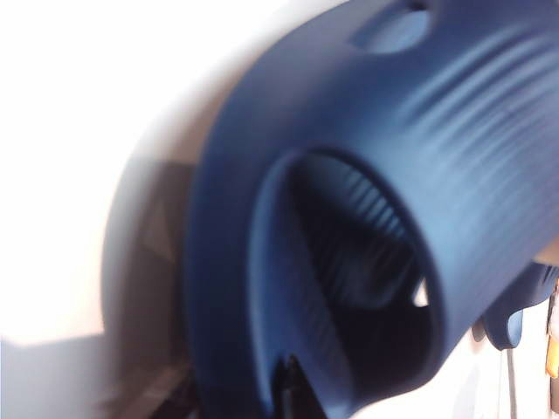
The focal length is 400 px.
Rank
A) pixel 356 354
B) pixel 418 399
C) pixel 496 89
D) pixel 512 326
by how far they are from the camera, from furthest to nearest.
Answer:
1. pixel 512 326
2. pixel 418 399
3. pixel 356 354
4. pixel 496 89

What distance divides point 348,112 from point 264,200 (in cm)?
2.8

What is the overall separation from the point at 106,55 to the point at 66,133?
20mm

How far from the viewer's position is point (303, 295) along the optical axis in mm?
118

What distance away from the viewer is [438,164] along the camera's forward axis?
0.098 m

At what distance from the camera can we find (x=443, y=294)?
0.337 ft

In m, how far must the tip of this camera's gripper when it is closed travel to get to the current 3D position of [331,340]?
0.044

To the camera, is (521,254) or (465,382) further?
(465,382)

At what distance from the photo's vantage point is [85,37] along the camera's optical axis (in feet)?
0.279

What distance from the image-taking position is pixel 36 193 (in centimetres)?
8.0

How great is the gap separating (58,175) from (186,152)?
0.033 m

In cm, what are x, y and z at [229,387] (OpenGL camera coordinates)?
(-1.3, -3.9, -8.8)

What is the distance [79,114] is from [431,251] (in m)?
0.086

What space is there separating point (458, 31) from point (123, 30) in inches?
3.23

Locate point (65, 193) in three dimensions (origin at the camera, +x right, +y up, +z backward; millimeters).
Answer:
(-47, 4, -84)

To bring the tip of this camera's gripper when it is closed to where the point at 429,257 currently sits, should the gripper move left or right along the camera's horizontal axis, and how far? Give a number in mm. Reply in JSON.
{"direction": "right", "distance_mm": 44}

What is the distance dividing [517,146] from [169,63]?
9.6 cm

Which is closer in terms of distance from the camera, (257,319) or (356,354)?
(257,319)

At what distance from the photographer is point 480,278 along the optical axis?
10.9 cm

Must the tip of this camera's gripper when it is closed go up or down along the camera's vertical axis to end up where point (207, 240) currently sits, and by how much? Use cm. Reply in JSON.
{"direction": "up", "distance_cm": 3.1}

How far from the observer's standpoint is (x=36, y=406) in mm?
83

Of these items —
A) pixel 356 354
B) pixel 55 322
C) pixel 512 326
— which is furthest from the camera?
pixel 512 326

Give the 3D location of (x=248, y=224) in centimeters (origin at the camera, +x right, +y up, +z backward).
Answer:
(-0.9, -0.3, -8.9)

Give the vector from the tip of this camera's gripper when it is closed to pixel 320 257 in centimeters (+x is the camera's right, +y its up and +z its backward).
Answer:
(2.0, 2.3, -2.8)

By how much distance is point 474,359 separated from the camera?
1.177 ft

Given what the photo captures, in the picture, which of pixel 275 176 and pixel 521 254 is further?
pixel 521 254

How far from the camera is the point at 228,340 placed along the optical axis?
0.291 feet
